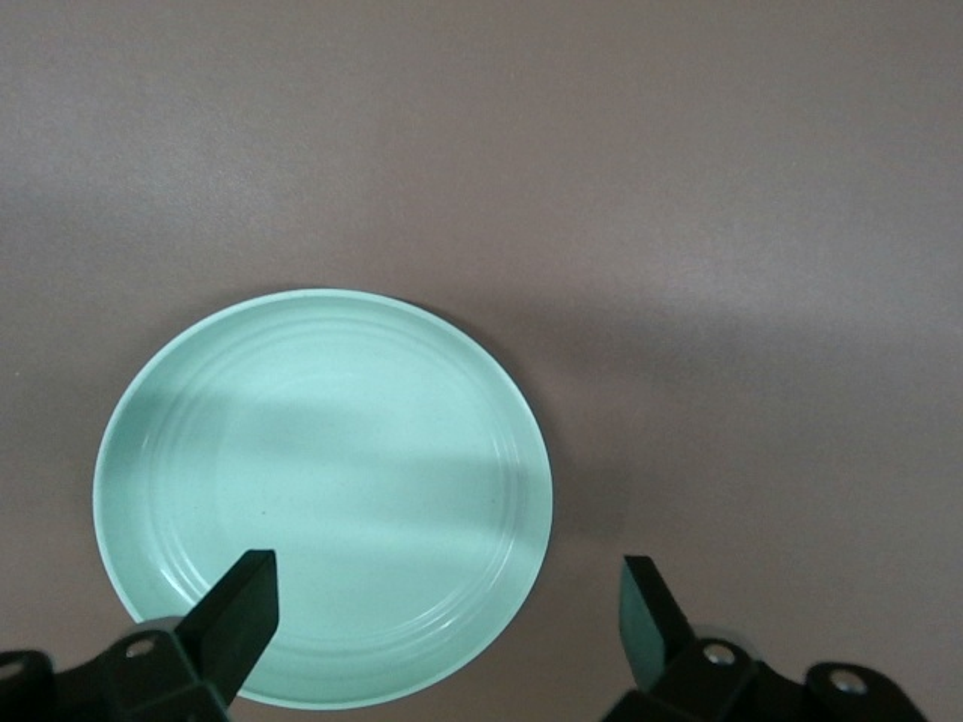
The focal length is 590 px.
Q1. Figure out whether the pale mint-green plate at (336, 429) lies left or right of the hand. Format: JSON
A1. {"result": "left"}

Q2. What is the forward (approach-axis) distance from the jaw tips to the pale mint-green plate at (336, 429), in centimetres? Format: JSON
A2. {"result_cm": 11}

